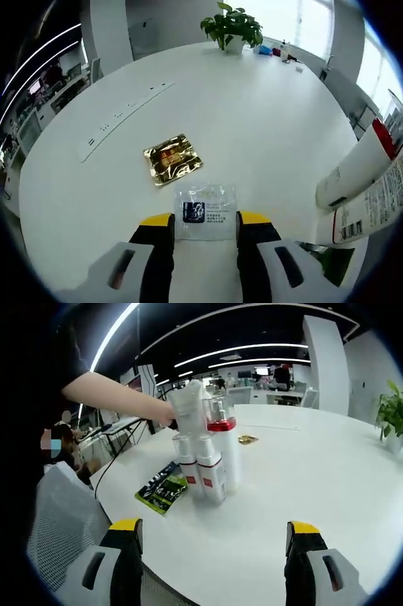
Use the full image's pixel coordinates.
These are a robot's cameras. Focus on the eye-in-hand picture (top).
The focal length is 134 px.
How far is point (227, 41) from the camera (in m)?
0.554
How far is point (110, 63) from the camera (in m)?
1.575
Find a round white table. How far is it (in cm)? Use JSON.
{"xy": [264, 119], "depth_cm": 21.9}
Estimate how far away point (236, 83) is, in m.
0.313
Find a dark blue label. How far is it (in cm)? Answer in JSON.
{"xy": [194, 213], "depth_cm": 12.8}
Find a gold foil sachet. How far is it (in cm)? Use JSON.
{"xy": [171, 158], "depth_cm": 16.8}
